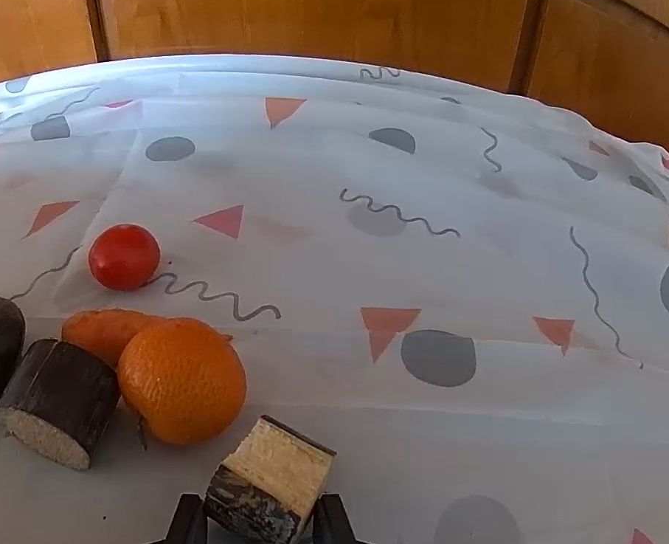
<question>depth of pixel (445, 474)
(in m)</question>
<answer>~0.133 m</answer>
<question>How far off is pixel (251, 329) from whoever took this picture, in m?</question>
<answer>~0.168 m</answer>
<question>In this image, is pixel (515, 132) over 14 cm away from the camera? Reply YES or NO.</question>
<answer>YES</answer>
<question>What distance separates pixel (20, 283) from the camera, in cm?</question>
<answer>~17.6 cm</answer>
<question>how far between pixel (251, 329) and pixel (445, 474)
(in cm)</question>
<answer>~8.8 cm</answer>
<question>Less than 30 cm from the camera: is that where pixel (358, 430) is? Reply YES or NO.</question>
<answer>YES</answer>
